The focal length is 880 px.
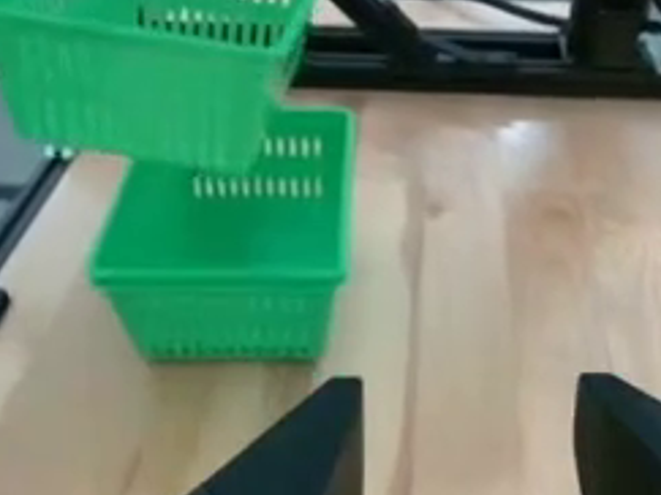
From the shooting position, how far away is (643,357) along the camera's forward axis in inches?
16.28

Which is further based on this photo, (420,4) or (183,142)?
(420,4)

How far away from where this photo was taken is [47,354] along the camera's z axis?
0.436 metres

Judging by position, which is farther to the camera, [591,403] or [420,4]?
[420,4]

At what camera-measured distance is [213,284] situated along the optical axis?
38.2 cm

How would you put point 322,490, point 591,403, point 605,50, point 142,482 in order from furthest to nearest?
point 605,50 → point 142,482 → point 591,403 → point 322,490

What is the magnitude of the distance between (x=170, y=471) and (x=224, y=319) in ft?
0.230

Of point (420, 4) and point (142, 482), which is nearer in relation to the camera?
point (142, 482)

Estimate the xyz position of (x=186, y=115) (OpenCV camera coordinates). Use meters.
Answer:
(-0.053, -0.049, 0.336)

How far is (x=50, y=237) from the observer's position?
517mm

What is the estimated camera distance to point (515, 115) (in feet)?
2.012

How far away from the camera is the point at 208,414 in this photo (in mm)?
398

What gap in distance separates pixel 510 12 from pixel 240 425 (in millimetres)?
478

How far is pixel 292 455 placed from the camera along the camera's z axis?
0.264 ft

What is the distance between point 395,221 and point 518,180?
3.47 inches

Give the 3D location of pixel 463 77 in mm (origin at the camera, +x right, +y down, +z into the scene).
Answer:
(98, -123, 638)

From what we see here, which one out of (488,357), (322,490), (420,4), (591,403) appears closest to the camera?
(322,490)

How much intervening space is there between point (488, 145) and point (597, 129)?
0.260ft

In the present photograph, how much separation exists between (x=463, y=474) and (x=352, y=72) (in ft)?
1.199

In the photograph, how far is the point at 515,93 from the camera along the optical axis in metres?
0.639

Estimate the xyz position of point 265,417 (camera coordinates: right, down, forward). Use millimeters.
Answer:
(-28, 76, 395)

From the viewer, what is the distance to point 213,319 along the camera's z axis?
1.317 feet
